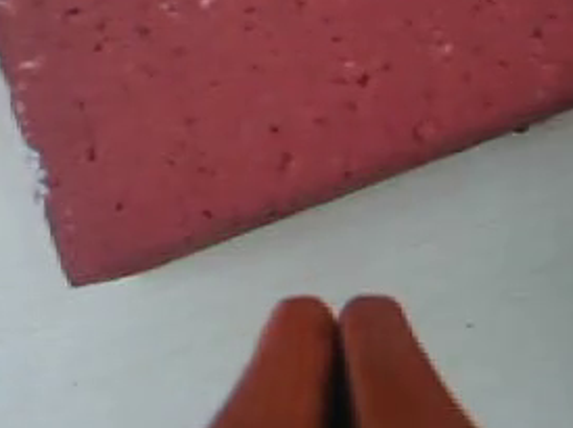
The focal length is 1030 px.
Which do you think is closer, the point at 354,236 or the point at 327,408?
the point at 327,408

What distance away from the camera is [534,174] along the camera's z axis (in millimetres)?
229

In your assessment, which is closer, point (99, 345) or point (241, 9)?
point (241, 9)

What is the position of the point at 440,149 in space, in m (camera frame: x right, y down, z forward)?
(0.028, -0.012, 0.186)

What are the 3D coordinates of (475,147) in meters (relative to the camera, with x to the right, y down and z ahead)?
(0.043, -0.015, 0.230)

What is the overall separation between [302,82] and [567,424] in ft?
0.327

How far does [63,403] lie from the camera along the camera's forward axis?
0.234 metres

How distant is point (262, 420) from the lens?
0.297 feet

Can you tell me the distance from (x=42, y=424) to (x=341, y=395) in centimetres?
15.1

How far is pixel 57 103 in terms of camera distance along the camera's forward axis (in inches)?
7.34

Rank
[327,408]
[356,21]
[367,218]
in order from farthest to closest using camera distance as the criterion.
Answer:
[367,218] → [356,21] → [327,408]

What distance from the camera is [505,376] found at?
0.228 meters

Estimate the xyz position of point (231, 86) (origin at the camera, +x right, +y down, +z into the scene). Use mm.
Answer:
(-10, -23, 185)

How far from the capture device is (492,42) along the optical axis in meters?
0.182

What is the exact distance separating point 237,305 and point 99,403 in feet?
0.120

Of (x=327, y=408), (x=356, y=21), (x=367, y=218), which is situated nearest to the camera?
(x=327, y=408)

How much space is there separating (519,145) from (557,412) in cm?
5.8

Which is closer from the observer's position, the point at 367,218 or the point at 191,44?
the point at 191,44

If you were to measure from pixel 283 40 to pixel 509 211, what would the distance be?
0.074 meters

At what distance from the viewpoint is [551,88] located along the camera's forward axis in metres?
0.181

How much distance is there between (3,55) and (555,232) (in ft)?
0.403

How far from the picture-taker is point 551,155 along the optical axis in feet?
0.751

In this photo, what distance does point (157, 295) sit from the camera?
0.234 m
